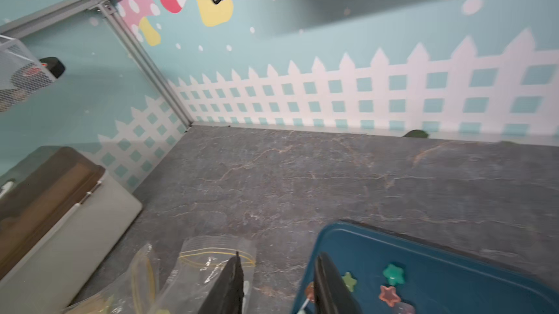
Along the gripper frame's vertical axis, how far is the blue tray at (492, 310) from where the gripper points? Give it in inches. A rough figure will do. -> down 7 inches
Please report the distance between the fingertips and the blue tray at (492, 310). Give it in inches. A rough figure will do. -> ~12 inches
